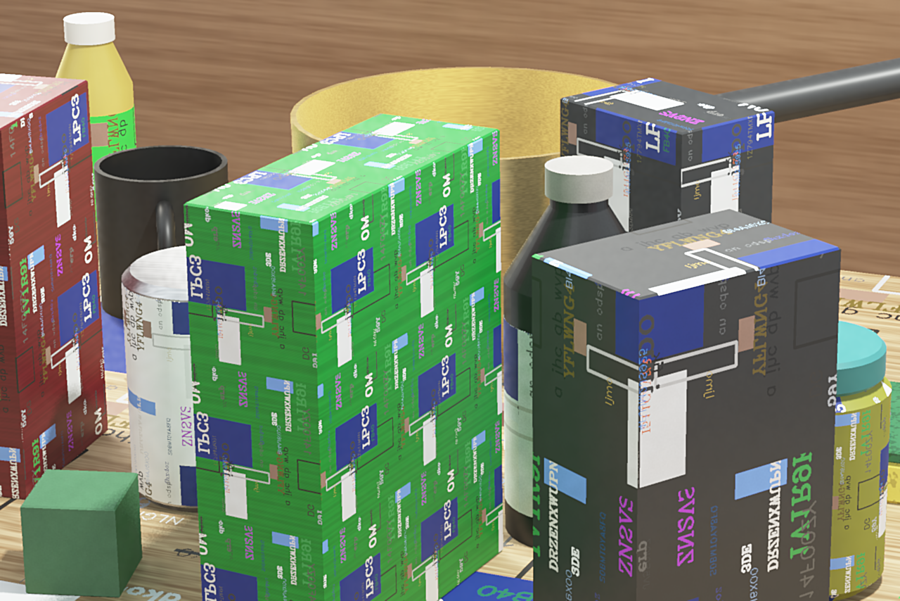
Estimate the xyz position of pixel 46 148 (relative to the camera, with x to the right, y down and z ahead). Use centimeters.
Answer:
(-18.9, -7.1, 127.5)

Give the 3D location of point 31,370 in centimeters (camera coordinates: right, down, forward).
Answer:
(-19.6, 3.3, 128.1)

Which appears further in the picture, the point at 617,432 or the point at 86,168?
the point at 86,168

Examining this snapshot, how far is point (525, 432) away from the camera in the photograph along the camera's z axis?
3.980ft

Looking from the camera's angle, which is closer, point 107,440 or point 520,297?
point 520,297

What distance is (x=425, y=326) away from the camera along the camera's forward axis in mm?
1129

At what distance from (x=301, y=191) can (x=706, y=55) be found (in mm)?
774

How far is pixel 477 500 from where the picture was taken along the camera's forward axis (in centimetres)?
119.5

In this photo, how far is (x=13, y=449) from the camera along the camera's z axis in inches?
50.44

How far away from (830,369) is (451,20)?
0.846 metres

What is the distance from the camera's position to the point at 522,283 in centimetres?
119.6

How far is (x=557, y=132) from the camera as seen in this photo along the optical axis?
1.594 m

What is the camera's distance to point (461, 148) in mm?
1135

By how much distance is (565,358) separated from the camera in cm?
105.0

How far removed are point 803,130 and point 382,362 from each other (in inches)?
29.68

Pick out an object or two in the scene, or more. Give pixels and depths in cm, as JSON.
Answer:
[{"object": "block", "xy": [81, 533], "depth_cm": 117.6}]

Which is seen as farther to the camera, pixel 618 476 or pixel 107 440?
pixel 107 440

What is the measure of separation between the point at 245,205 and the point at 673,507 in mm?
202
